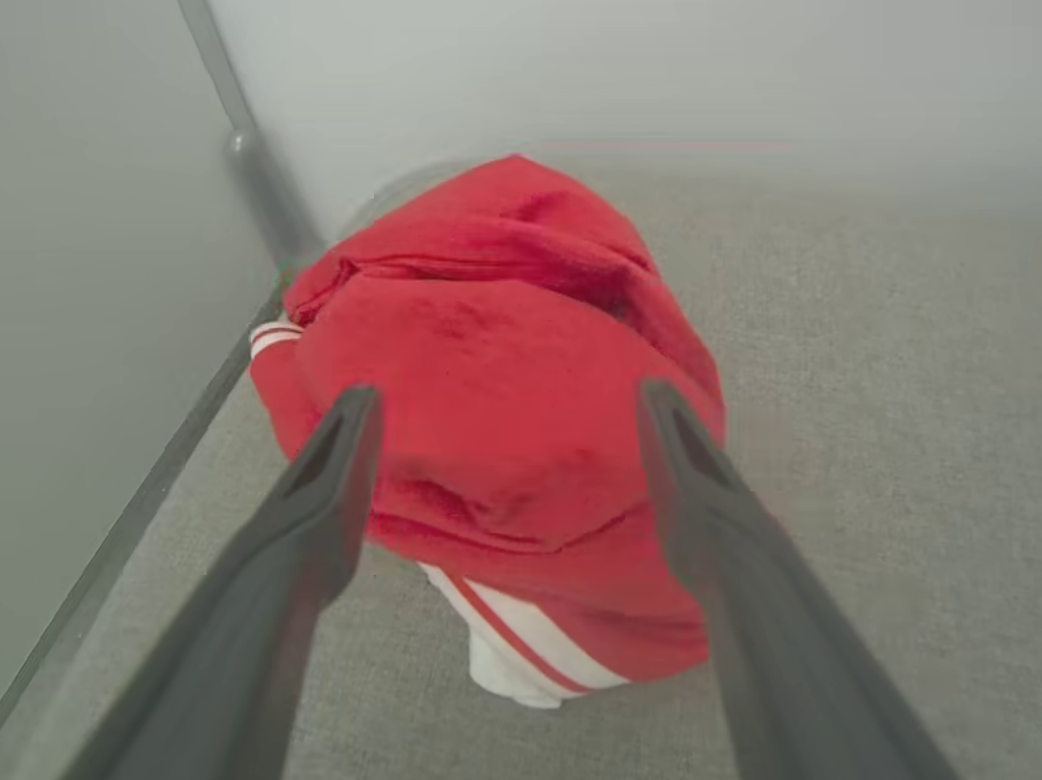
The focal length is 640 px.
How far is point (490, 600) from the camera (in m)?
0.19
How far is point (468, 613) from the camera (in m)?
0.19
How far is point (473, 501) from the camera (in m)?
0.17
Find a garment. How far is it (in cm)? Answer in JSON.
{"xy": [485, 306], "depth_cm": 17.2}
